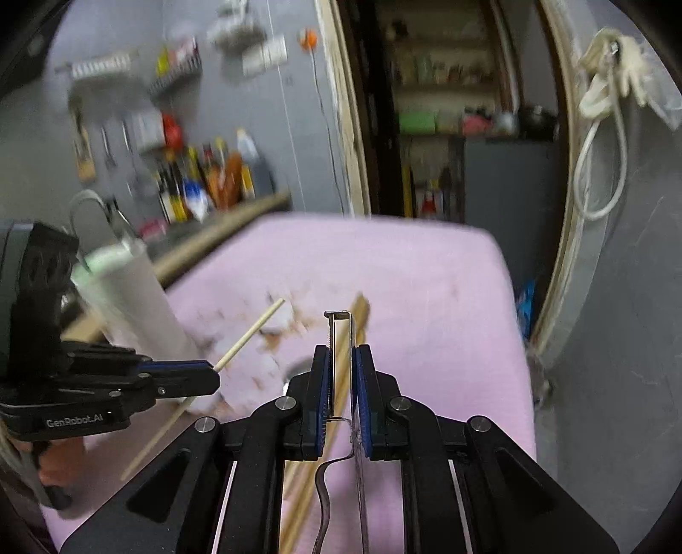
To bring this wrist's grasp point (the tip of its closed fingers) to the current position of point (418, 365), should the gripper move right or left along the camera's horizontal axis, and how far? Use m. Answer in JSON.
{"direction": "right", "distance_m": 0.062}

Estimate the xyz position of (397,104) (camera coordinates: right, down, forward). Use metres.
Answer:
(0.441, -1.352, 1.598)

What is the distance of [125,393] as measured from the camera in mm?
87

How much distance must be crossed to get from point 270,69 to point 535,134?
107.1 centimetres

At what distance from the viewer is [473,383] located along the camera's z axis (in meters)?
0.165

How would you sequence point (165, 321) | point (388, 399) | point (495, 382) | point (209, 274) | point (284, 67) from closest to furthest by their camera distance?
point (388, 399) < point (495, 382) < point (165, 321) < point (209, 274) < point (284, 67)

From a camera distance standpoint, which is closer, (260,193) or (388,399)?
(388,399)

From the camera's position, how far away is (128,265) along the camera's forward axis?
0.160m

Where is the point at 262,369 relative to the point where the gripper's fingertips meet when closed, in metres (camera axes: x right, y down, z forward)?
(-0.069, 0.040, 0.091)

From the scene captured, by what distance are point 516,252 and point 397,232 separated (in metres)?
0.931

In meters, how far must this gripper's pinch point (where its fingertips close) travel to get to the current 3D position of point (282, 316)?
0.163

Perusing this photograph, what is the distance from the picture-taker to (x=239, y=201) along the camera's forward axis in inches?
32.06

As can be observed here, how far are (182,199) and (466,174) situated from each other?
1081 millimetres

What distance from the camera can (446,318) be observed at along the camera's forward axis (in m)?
0.231

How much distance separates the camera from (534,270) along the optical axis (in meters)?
0.990

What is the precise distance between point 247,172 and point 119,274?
0.694 m

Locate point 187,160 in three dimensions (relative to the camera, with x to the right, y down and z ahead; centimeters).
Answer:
(-60.8, -50.4, 84.6)

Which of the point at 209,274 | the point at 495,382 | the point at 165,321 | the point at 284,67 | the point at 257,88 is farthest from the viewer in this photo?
the point at 257,88

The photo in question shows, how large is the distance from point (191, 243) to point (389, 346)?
0.569 metres

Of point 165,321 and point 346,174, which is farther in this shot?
point 346,174

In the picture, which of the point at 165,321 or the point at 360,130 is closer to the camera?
the point at 165,321

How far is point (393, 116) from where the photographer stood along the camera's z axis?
1.260 metres

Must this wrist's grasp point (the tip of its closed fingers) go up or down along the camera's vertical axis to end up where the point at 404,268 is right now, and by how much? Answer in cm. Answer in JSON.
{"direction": "up", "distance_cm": 5.7}

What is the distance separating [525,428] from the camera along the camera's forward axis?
0.122 meters

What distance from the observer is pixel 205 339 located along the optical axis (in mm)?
264

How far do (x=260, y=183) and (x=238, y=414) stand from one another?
0.757 metres

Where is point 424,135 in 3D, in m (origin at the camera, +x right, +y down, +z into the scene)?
(0.644, -1.113, 1.653)
